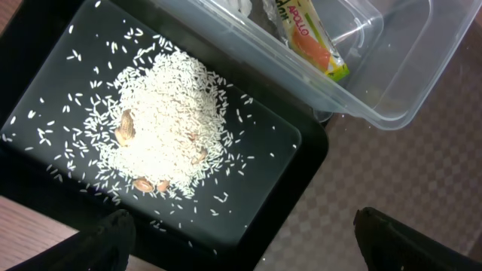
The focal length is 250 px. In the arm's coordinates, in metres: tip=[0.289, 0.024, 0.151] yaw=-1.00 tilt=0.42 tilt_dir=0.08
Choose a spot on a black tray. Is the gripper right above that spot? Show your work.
Black tray: at (41, 21)
Going straight down, the gripper lands at: (209, 155)
Offset right in the image: about -0.138 m
Offset up in the image: about 0.117 m
Image right, in the arm's axes = (cos(yaw), sin(yaw)) = (cos(-1.00), sin(-1.00)) = (0.540, -0.841)
Image up, in the arm's axes = (-sin(yaw), cos(yaw)) = (0.841, 0.540)
Move = offset right * image right + offset up * image up = -0.138 * (0.540, -0.841) + 0.117 * (0.841, 0.540) = (0.024, 0.179) m
Target = tip + move = (0.289, 0.024) + (0.024, 0.179) = (0.313, 0.203) m
Length of the move = sqrt(0.024^2 + 0.179^2) = 0.181 m
Lined up (within 0.02 m)? 0.181 >= 0.02, so no
